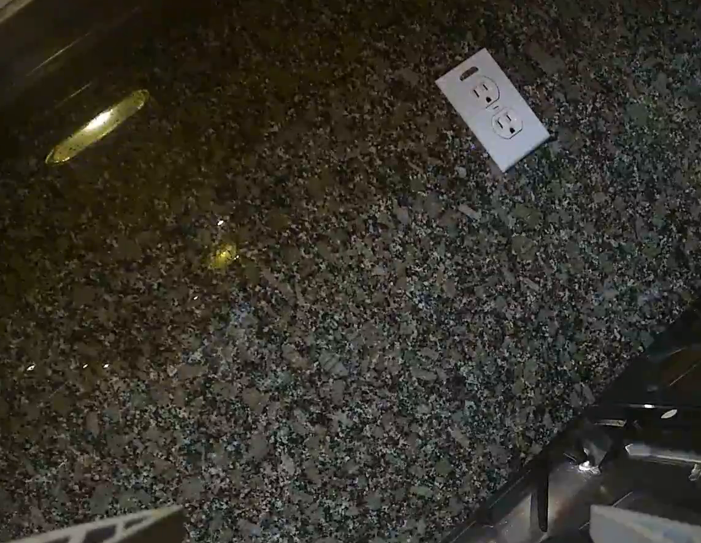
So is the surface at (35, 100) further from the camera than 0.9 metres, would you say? no
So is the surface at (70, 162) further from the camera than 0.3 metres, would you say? yes
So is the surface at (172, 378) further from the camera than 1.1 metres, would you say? no
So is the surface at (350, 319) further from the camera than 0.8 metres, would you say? no
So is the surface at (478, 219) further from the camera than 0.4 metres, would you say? yes
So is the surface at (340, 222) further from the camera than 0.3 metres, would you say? yes
